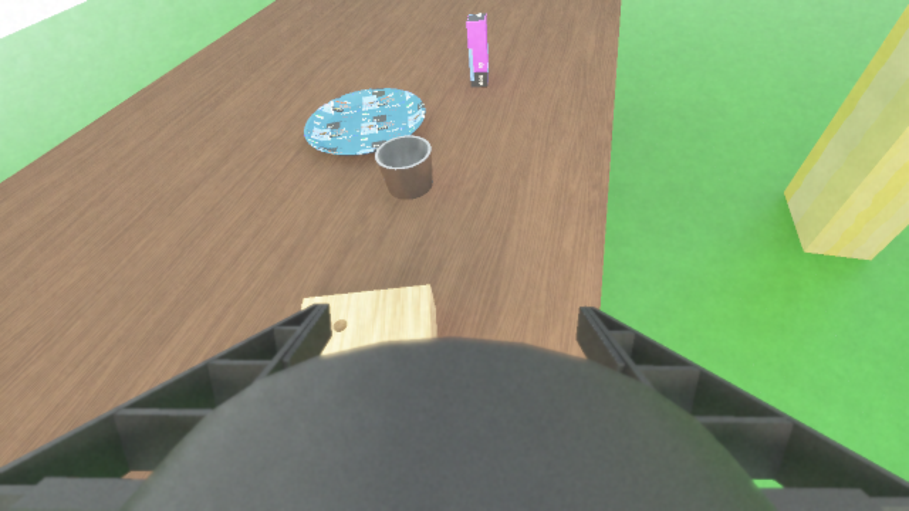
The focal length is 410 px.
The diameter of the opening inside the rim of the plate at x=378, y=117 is 16.3 cm.
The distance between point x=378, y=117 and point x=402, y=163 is 14.1 cm.
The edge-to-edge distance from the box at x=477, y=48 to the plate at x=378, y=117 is 8.9 cm.
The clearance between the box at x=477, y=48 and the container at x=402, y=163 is 20.5 cm.
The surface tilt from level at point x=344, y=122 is 0 deg.
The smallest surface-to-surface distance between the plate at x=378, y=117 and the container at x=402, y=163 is 3.9 cm.
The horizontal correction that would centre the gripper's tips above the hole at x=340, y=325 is 14.3 cm.
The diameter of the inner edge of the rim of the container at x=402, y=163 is 5.7 cm.
